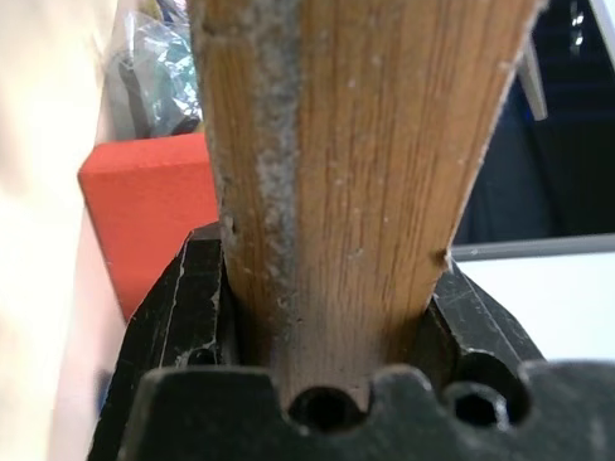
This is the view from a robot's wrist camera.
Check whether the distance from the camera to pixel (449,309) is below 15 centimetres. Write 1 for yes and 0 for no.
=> 1
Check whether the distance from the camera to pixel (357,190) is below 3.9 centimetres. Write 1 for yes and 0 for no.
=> 0
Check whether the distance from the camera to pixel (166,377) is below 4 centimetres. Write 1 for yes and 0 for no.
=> 0
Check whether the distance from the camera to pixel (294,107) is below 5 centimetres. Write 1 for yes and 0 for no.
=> 0
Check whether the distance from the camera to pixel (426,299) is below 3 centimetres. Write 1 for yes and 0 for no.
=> 0
